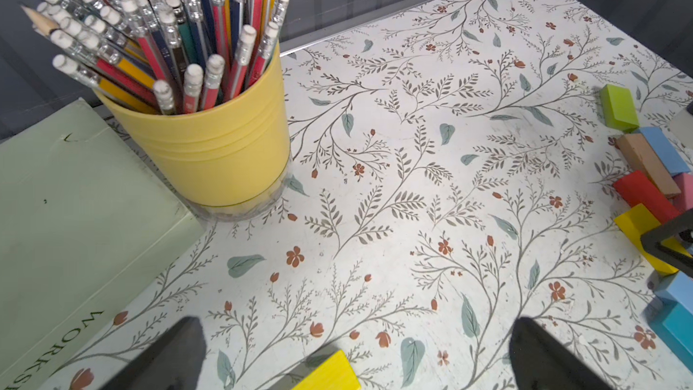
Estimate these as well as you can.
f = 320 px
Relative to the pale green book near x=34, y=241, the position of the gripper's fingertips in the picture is lower.
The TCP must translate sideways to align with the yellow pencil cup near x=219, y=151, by 8.9 cm left.
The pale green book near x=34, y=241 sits 29.2 cm from the gripper's fingertips.
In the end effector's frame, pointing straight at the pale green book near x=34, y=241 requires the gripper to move down.
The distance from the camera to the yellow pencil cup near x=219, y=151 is 21.1 cm.
